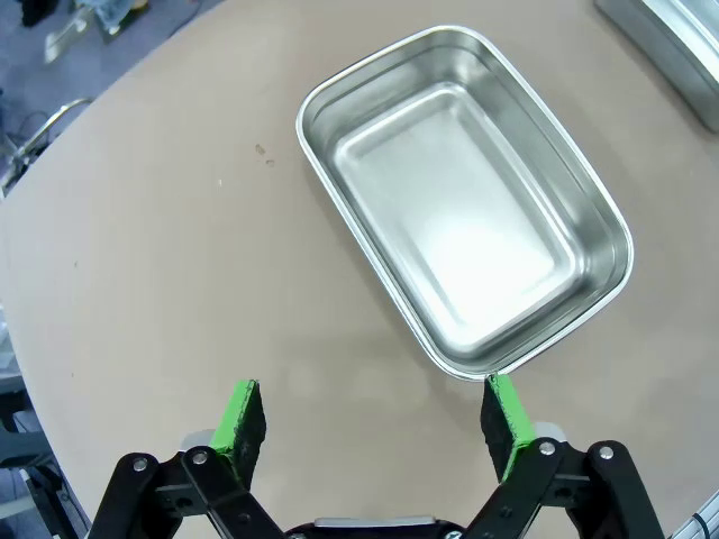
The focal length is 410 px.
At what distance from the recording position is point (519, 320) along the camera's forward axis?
0.231 metres

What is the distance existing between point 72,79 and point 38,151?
0.399m

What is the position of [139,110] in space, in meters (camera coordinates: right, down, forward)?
(-0.188, -0.141, 0.295)

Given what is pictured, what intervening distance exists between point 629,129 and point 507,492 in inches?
10.86

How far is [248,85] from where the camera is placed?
11.07 inches

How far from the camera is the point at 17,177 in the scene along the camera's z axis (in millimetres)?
1355

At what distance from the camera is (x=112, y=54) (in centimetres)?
139.1

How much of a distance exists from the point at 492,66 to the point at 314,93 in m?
0.105

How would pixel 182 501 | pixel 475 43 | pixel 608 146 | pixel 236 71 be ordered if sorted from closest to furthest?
pixel 182 501 < pixel 475 43 < pixel 608 146 < pixel 236 71

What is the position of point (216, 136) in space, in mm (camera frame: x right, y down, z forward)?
(-106, -103, 280)

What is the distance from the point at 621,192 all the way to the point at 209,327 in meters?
0.297

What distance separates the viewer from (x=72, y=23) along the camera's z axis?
1483 mm

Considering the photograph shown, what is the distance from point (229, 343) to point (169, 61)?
0.251 m

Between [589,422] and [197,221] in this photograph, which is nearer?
[589,422]

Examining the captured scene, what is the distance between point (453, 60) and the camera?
22.8 centimetres

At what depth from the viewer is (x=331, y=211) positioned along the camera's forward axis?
0.855 ft

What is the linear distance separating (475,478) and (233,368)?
173 mm

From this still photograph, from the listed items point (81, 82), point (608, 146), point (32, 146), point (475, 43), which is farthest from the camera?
point (81, 82)

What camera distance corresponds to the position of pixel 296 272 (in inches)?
10.18

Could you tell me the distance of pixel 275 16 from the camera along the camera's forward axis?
287mm

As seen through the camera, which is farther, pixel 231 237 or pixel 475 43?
pixel 231 237

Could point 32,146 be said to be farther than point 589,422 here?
Yes

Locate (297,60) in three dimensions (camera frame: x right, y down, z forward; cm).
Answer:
(-4.7, -16.3, 27.8)
